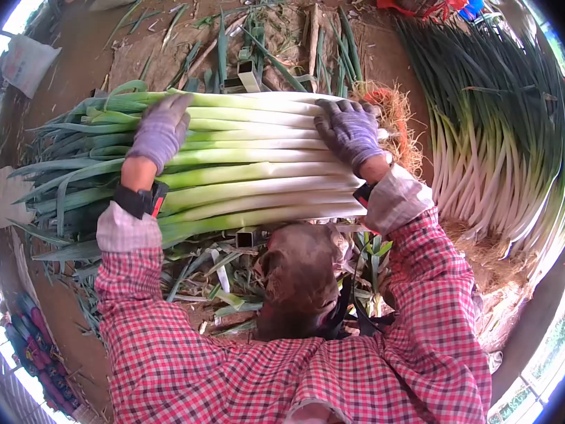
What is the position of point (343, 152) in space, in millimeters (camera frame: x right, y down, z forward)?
(98, -95, 332)

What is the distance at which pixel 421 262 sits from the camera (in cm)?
22.9

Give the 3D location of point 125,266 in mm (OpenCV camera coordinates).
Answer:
(-196, 69, 215)

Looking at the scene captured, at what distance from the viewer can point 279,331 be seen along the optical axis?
0.34m

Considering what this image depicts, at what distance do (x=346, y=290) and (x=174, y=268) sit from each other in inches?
25.83

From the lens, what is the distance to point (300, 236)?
31.0cm

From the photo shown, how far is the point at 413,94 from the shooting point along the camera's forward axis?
2.197ft

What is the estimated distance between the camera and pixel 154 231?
24.6 centimetres

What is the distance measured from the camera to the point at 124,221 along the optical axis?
8.34 inches

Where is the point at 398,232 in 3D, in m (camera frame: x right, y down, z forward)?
(0.158, 0.027, 0.264)

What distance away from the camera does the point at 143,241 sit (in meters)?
0.23

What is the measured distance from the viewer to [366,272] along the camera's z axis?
0.73m

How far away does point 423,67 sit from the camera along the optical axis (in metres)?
0.63

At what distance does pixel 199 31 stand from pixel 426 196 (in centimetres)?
108.7
